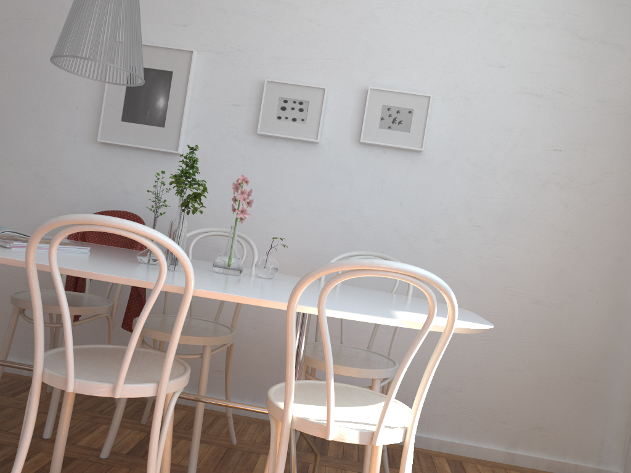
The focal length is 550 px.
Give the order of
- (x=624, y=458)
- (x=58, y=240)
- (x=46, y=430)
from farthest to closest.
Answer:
(x=624, y=458)
(x=46, y=430)
(x=58, y=240)

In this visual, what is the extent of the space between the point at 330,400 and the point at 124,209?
194cm

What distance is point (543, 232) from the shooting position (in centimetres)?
265

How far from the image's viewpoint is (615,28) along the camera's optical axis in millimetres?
2622

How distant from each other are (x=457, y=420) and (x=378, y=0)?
2113mm

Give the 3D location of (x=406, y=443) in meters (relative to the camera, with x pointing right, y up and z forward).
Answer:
(0.22, -0.48, 1.33)

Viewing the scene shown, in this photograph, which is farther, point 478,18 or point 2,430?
point 478,18

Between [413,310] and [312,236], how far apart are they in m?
1.17

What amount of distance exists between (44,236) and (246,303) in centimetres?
124

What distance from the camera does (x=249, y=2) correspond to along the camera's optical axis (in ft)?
9.05

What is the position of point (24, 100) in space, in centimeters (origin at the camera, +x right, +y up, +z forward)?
(-152, 76, 285)

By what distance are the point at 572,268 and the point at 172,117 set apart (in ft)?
6.90

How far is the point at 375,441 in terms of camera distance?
1265mm

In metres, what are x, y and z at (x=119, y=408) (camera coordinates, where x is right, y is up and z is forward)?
(-0.74, -0.62, 2.08)

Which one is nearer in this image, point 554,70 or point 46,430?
point 46,430

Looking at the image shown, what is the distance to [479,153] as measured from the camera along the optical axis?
267 cm

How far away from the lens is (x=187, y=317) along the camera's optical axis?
7.79 feet

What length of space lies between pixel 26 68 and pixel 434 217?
2244 millimetres

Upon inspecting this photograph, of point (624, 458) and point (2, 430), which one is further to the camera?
point (624, 458)

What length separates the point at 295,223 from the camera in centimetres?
275

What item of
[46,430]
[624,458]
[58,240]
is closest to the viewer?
[58,240]

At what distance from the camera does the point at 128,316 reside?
251cm

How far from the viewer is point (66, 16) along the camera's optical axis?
283 centimetres
